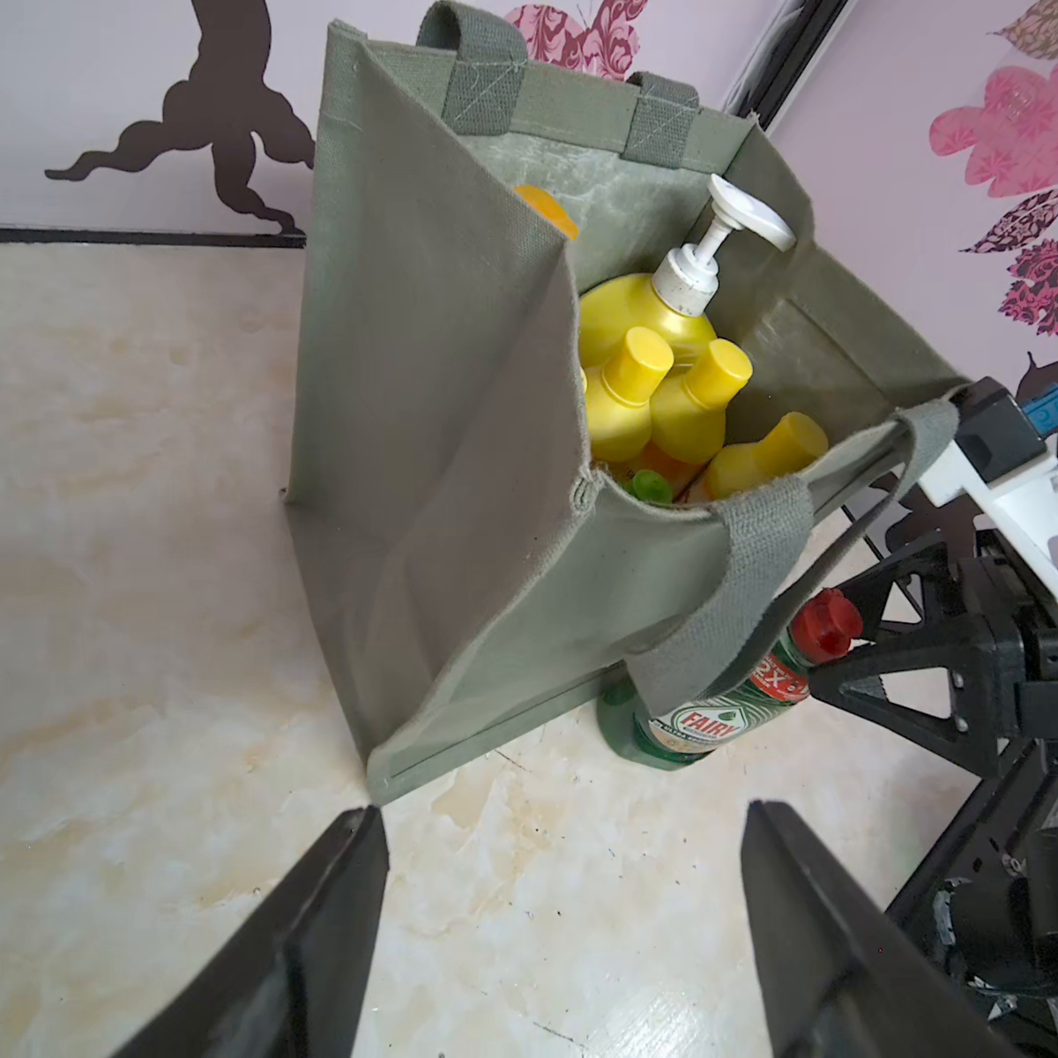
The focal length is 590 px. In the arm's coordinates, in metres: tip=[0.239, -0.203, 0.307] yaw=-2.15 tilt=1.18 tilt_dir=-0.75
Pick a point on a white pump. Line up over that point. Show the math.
White pump: at (688, 278)
Where the gripper would land: (339, 960)
Offset right in the picture ≈ 0.097 m
Offset up in the picture ≈ 0.286 m
Picture right, in the arm's axes = (cos(yaw), sin(yaw)) = (cos(-2.15), sin(-2.15)) = (-0.547, -0.837)
Picture up, in the arm's axes = (-sin(yaw), cos(yaw)) = (0.837, -0.547)
Move = offset right * picture right + offset up * picture up = 0.097 * (-0.547, -0.837) + 0.286 * (0.837, -0.547) = (0.186, -0.238) m
New position = tip + move = (0.239, -0.203) + (0.186, -0.238) = (0.425, -0.441) m
Length of the move = sqrt(0.186^2 + (-0.238)^2) = 0.302 m
Already lined up (within 0.02 m)? 0.302 >= 0.02, so no
